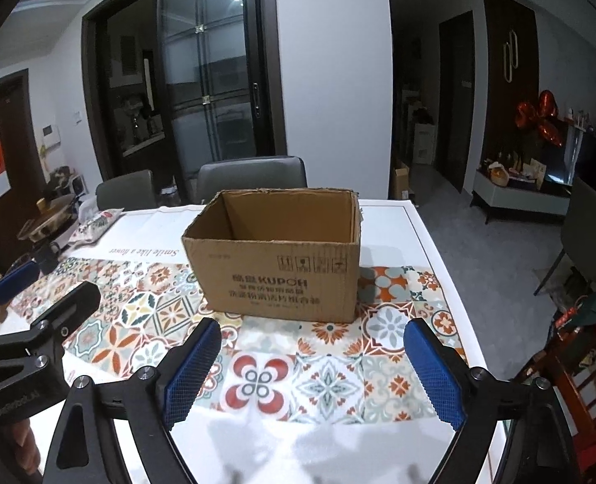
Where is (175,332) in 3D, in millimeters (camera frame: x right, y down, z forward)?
(-206, 148, 372)

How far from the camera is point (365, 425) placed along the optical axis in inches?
9.17

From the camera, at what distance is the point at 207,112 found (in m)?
1.415

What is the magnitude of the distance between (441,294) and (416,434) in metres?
0.248

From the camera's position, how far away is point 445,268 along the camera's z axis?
0.433 metres

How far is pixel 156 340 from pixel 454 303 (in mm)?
502

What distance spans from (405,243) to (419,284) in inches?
5.04

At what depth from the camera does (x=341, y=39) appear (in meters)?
1.005

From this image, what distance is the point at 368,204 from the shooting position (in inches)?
26.72

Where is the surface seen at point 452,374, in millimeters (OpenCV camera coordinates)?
(51, 45, 66)

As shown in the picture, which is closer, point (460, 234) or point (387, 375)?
point (387, 375)

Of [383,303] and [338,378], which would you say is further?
[383,303]

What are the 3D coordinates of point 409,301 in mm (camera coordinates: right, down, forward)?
(183, 98, 384)

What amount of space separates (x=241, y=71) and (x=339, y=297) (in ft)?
4.861

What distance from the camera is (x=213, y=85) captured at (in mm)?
1311

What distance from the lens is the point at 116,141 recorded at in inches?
64.77

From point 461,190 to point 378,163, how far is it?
167.3cm

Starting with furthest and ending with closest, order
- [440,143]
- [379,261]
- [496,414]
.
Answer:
1. [440,143]
2. [379,261]
3. [496,414]

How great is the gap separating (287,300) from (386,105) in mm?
1269

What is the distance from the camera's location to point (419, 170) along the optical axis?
9.805 feet

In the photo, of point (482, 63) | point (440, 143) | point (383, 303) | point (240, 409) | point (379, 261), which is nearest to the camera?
point (240, 409)

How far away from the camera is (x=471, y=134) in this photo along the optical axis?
6.583 feet

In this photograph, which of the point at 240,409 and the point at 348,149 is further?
the point at 348,149
